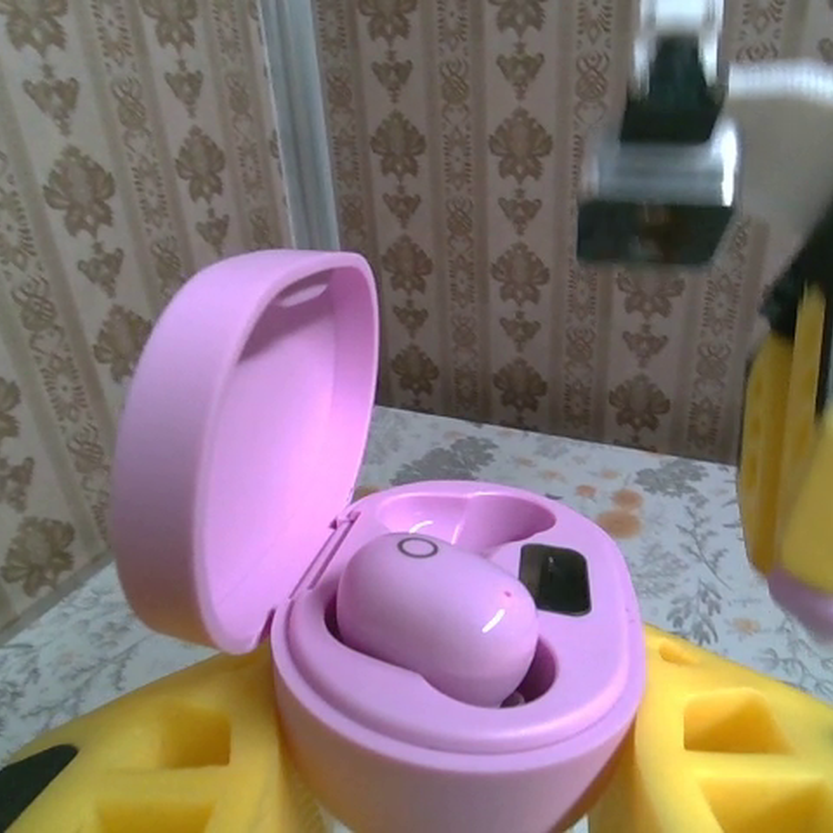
What width must the gripper clear to close on the smooth pink earbud? Use mm. Leave out the unit. 12
how long the smooth pink earbud is? Use mm. Leave out the unit. 20
What's the range from the camera to the smooth pink earbud? Use mm. Leave out the unit. 61
